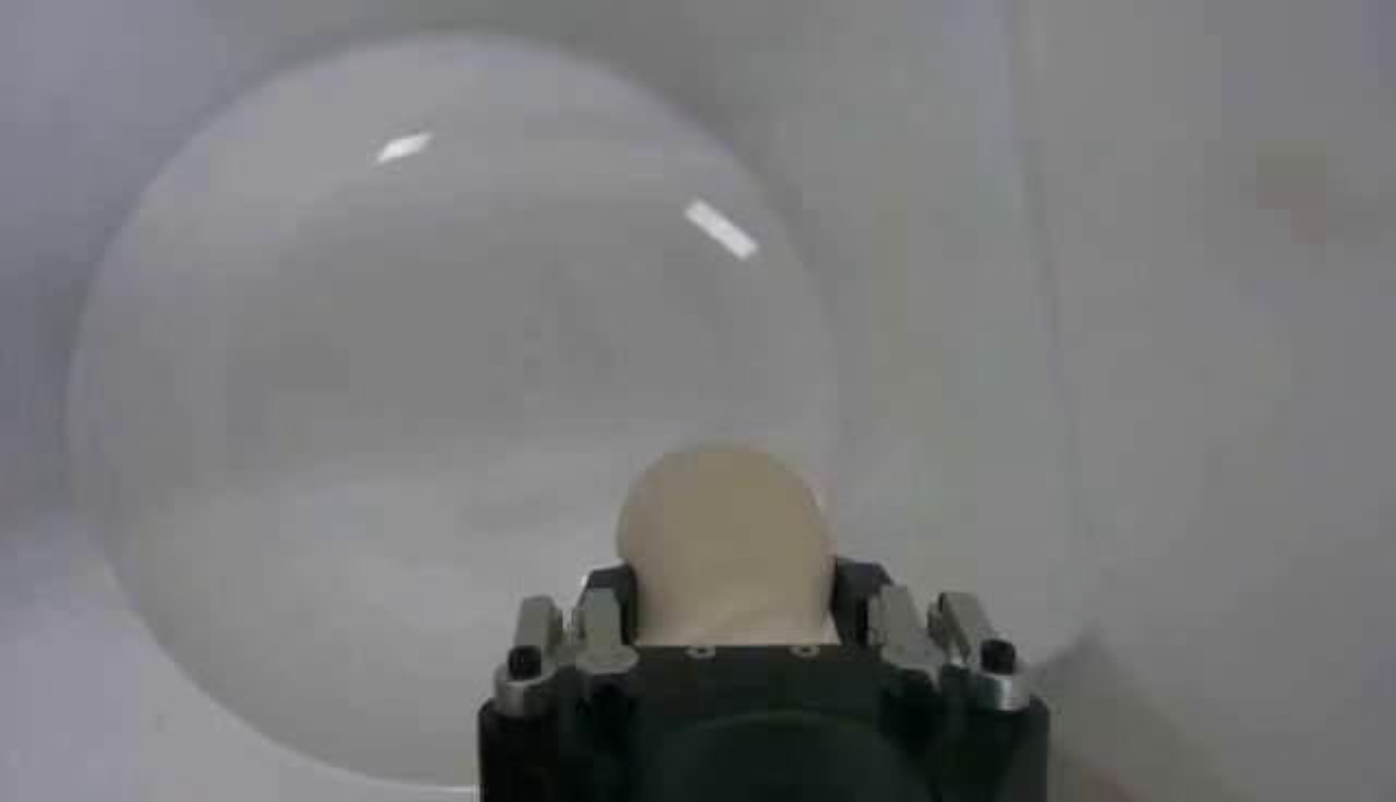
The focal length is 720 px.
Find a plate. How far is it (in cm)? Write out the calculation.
Position in the image: (391, 391)
Edges: (142, 617), (718, 144)
Apparent size = sqrt((718 - 142)**2 + (617 - 144)**2) = 745 px
Real size ~ 30.6 cm
Depth = focal length * real size / apparent size = 720 * 30.6 / 745 = 29.6 cm
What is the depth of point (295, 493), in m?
0.278
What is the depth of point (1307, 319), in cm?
34.9
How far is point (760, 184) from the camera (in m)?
0.355
